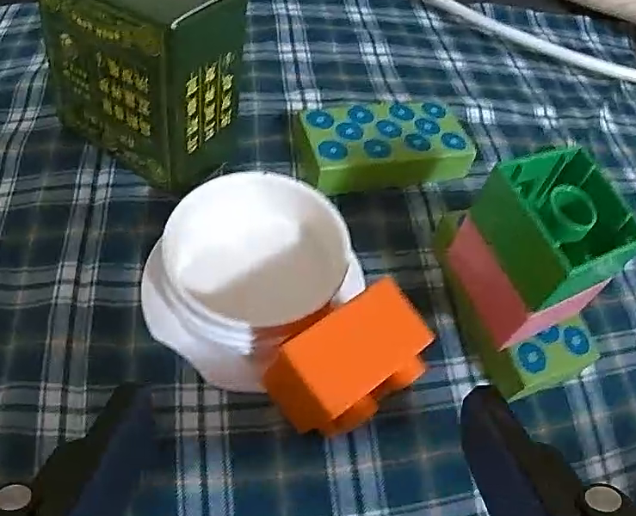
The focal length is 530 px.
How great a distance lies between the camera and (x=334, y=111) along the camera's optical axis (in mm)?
183

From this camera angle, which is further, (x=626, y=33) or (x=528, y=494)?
(x=626, y=33)

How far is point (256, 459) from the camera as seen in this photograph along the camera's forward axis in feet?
0.415

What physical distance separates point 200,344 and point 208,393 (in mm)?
14

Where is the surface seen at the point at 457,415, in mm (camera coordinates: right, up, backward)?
(39, -44, -140)

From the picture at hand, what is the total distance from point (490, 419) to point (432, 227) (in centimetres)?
9.2

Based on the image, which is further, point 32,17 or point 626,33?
point 626,33

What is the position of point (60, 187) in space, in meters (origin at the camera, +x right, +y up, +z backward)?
(-0.088, 0.024, -0.165)

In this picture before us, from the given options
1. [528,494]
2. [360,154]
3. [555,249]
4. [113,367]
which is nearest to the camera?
[528,494]

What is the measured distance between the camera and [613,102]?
0.243 metres

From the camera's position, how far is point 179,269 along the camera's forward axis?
13.2cm

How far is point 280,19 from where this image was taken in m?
0.240

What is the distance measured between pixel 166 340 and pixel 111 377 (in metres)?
0.018

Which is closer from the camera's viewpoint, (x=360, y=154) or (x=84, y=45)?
(x=84, y=45)

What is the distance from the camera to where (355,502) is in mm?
123

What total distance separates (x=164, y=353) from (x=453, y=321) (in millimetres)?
85

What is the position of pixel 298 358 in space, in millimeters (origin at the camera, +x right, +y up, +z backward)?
(-4, -22, -114)

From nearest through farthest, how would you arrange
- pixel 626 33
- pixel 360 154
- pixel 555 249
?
pixel 555 249
pixel 360 154
pixel 626 33

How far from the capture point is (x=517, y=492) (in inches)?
3.15

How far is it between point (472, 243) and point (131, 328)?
95mm

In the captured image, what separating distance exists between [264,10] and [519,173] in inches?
7.07

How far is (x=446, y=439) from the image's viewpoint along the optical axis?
0.135m

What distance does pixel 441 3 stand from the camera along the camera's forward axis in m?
0.253
